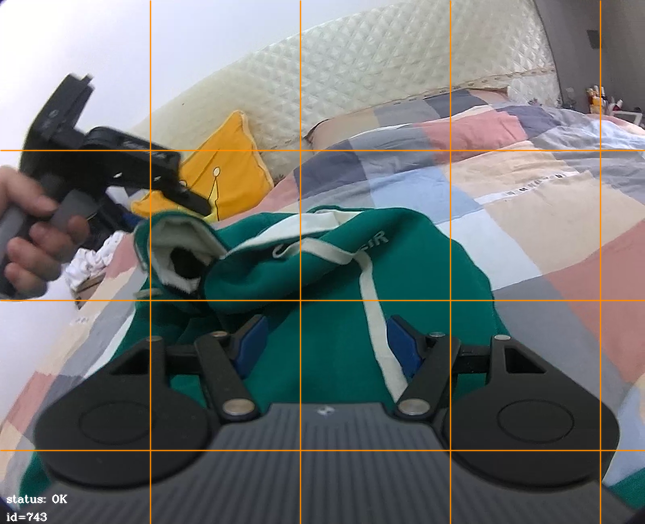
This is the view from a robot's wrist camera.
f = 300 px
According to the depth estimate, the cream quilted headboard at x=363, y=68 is 89.1 cm from the camera.
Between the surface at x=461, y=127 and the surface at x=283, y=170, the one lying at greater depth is the surface at x=283, y=170.
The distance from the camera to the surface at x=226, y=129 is 92.5 cm.
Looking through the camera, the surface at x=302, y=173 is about 75.8 cm away.
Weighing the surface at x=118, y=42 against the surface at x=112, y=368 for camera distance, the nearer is the surface at x=112, y=368.
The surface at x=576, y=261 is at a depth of 26.9 cm.
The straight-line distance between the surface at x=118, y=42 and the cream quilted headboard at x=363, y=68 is 120.2 cm.
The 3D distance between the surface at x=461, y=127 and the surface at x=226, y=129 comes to 74.5 cm.
